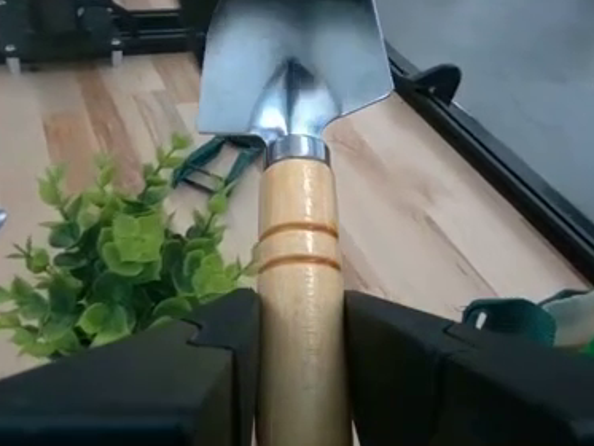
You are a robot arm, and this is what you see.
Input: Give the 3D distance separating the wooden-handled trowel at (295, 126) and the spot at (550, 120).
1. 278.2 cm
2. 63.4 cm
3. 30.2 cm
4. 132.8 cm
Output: 1
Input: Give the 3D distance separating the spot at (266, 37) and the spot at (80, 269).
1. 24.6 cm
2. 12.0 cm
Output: 2
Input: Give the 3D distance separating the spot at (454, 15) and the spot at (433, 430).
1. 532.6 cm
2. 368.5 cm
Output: 2
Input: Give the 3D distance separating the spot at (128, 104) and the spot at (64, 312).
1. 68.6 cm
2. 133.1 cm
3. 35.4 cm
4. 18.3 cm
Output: 3
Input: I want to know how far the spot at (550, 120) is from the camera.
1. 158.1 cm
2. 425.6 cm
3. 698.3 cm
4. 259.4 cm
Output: 4
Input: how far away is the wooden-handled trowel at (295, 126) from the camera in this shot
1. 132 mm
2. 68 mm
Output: 1
